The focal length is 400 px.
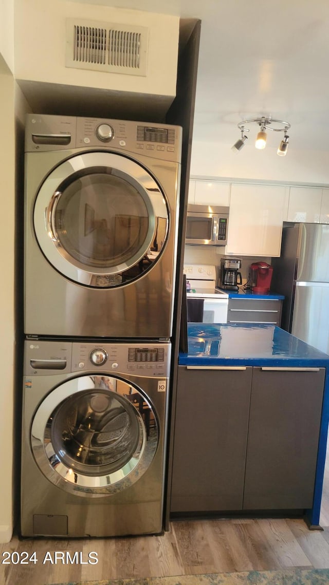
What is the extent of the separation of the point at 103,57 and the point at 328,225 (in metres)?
2.98

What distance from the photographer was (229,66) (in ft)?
7.23

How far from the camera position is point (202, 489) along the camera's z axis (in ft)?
6.39

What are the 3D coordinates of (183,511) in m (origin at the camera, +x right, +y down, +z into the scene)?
(0.09, 1.09, 1.99)

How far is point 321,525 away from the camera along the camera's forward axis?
6.66ft

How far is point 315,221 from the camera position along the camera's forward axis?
4273 millimetres

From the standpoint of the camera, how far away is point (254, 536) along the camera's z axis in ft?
6.32

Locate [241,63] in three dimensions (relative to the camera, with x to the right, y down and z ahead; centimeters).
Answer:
(41, -123, 215)

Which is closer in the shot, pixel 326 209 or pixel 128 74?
pixel 128 74

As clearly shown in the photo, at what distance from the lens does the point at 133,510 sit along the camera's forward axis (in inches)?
72.6

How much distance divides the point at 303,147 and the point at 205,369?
9.60ft

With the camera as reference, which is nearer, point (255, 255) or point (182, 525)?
point (182, 525)

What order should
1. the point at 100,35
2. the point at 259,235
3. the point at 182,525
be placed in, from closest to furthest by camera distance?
the point at 100,35
the point at 182,525
the point at 259,235

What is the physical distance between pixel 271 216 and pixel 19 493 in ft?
11.2

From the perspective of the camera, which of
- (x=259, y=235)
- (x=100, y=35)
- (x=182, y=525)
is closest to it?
(x=100, y=35)

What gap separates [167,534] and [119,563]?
0.92 ft

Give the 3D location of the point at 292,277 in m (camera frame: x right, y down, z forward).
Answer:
(1.29, -0.15, 4.06)

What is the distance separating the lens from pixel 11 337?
175cm

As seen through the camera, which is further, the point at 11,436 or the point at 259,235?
the point at 259,235

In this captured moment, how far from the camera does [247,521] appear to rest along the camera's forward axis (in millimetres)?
2031

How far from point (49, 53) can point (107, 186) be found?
0.57 m

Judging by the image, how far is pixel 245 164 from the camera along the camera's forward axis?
13.0 ft

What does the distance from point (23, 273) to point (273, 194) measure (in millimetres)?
3165
